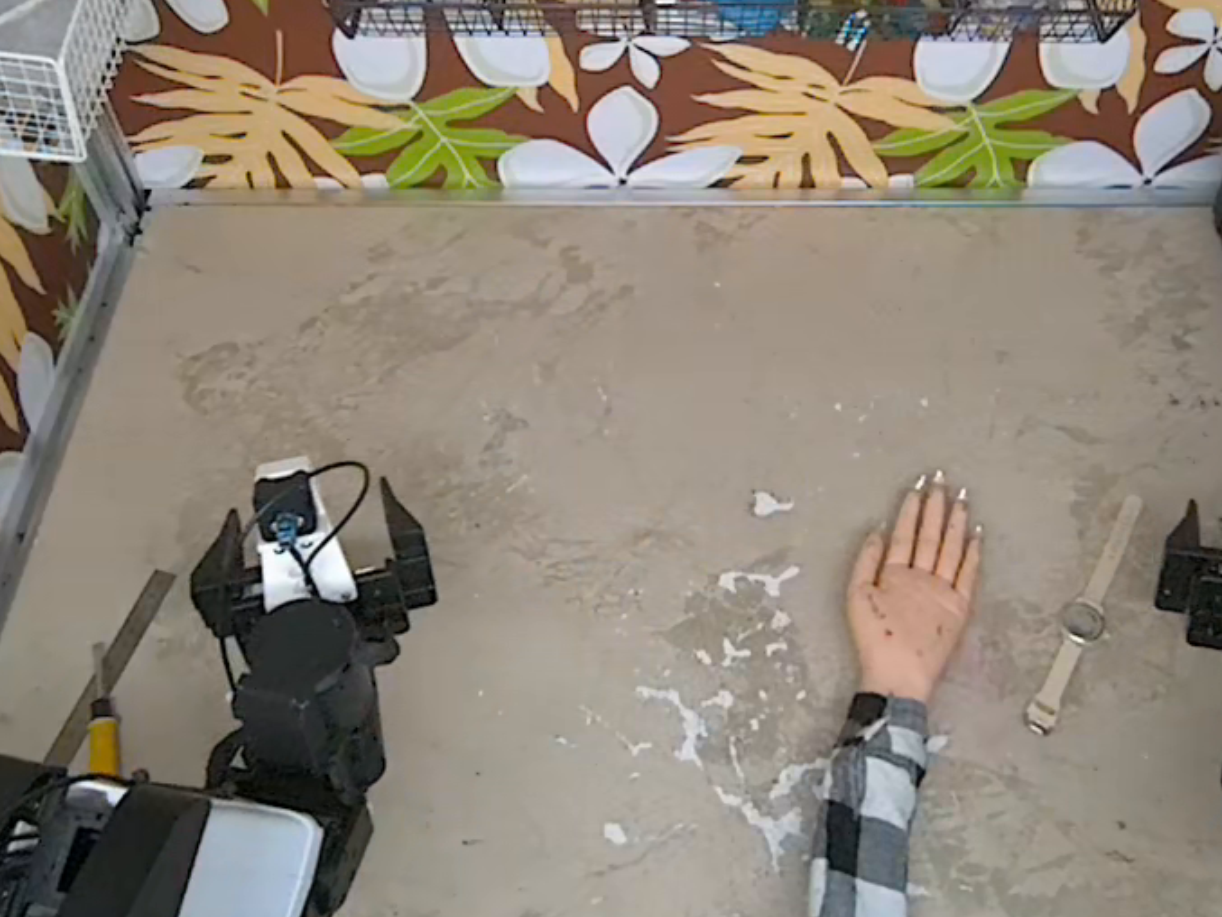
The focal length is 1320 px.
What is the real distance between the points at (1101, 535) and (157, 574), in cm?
71.2
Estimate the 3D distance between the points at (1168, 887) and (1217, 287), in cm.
53.5
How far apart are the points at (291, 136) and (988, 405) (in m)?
0.67
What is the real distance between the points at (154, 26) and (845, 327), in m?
0.65
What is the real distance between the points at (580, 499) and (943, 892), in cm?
38.9
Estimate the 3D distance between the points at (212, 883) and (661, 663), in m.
0.43
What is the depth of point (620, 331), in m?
1.15
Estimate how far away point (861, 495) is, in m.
1.03
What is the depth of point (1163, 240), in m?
1.20
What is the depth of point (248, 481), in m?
1.04
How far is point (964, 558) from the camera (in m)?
0.97
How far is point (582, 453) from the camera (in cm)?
106.4
